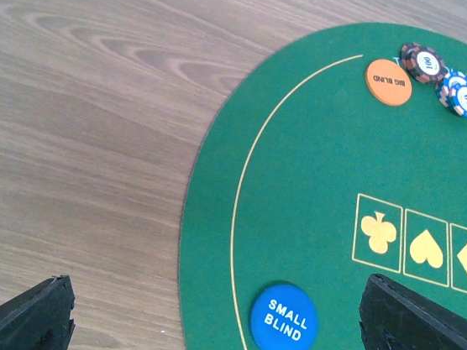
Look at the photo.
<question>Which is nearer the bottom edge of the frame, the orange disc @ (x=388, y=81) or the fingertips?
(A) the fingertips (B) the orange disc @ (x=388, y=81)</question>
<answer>A</answer>
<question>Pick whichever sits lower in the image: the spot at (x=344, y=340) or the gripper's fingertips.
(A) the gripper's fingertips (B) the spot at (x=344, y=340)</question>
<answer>B</answer>
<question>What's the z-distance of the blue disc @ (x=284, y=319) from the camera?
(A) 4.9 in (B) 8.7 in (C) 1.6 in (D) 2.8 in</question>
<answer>B</answer>
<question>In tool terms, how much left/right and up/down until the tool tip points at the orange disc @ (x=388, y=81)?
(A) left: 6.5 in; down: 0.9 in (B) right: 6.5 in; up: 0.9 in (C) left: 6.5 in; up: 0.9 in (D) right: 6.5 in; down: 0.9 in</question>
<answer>B</answer>
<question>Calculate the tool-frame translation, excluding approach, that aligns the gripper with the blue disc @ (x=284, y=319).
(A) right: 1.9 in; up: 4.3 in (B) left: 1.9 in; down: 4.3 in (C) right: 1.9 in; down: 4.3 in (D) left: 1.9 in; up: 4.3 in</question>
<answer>C</answer>
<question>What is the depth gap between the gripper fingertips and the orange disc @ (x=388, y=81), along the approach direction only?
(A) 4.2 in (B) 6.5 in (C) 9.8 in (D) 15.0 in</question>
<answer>C</answer>
